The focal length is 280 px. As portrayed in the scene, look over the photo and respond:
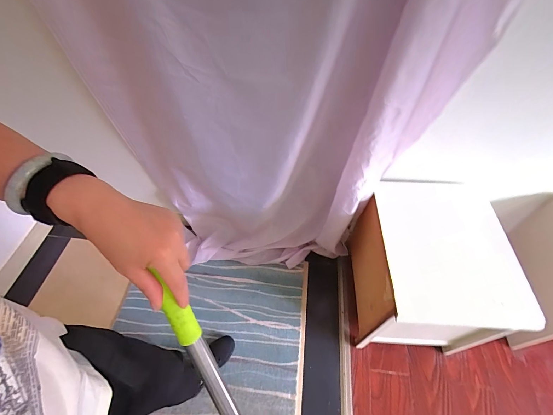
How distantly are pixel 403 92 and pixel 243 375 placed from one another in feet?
3.43

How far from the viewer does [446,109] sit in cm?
104.3

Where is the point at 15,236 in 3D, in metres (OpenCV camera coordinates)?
(-0.886, 0.101, 0.954)

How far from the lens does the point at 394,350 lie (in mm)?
1086

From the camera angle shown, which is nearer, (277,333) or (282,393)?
(282,393)

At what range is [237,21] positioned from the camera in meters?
0.62

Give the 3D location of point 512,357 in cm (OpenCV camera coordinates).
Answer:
(91.1, 58.2, 107.8)

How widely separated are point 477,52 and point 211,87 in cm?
62.7

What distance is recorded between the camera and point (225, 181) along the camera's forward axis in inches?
40.09

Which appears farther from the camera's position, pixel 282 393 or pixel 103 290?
pixel 103 290

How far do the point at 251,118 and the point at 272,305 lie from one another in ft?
2.53

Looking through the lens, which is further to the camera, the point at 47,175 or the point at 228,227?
the point at 228,227

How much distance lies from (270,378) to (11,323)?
96.8cm

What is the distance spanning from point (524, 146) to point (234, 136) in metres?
1.22

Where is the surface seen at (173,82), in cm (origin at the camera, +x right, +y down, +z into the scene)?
(-28.1, -33.8, 76.8)

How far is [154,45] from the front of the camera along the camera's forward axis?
2.206 ft

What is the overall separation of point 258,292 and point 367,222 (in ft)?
1.81

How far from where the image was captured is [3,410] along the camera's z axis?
0.644ft

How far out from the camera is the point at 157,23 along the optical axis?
0.66 meters

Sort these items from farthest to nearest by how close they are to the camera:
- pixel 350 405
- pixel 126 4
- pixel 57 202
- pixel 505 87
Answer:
1. pixel 505 87
2. pixel 350 405
3. pixel 126 4
4. pixel 57 202

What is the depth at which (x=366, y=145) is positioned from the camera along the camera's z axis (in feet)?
2.47

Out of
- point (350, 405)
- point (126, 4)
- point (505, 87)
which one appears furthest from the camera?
point (505, 87)

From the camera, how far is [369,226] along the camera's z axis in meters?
1.06
